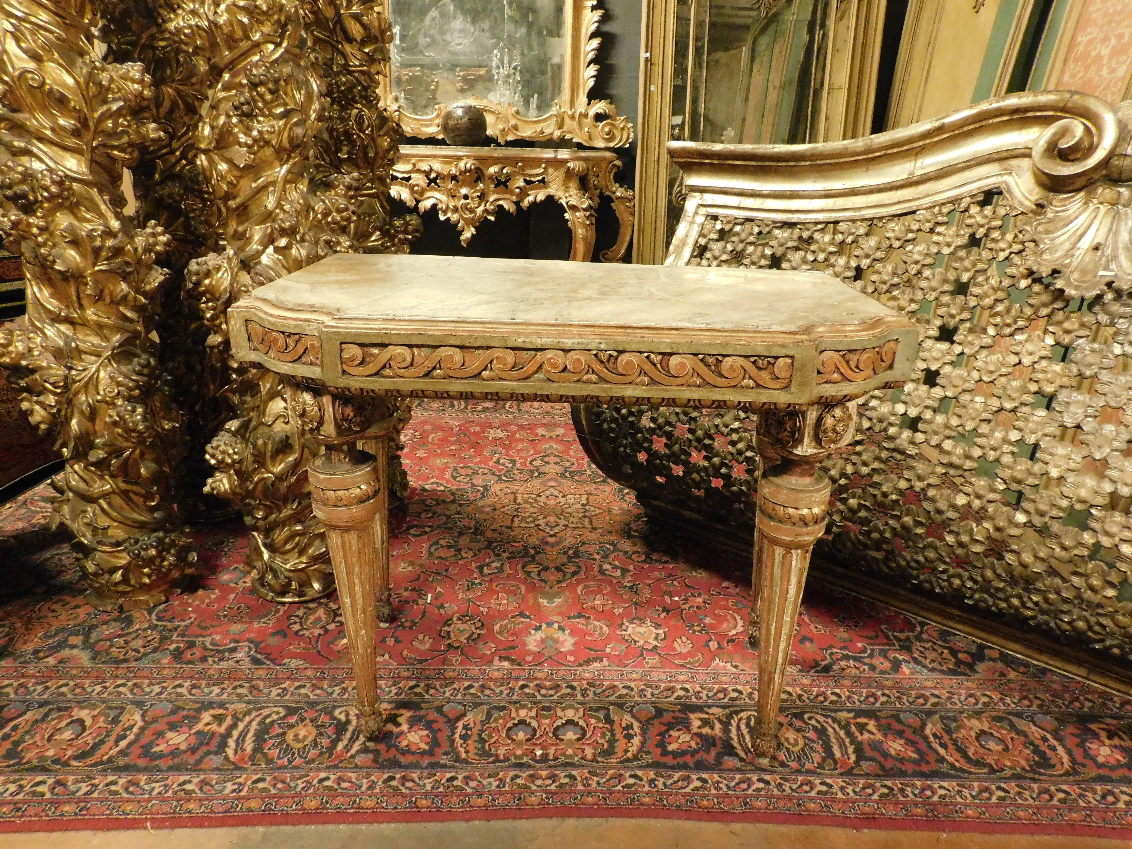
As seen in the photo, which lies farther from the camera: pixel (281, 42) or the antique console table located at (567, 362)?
pixel (281, 42)

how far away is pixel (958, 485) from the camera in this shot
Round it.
~199 cm

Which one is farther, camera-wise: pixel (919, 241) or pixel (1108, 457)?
pixel (919, 241)

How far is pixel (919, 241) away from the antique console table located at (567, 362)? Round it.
~121 cm

